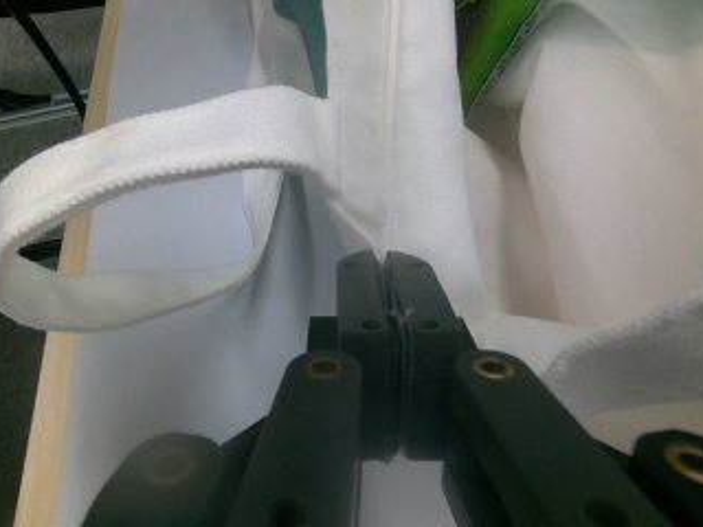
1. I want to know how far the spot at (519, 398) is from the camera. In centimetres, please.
6 cm.
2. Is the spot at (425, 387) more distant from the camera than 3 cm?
Yes.
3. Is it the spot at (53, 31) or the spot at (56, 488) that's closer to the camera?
The spot at (56, 488).
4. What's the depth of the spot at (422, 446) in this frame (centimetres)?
8 cm.
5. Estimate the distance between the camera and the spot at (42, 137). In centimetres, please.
119 cm.
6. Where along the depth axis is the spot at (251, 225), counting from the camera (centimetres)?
21 cm.
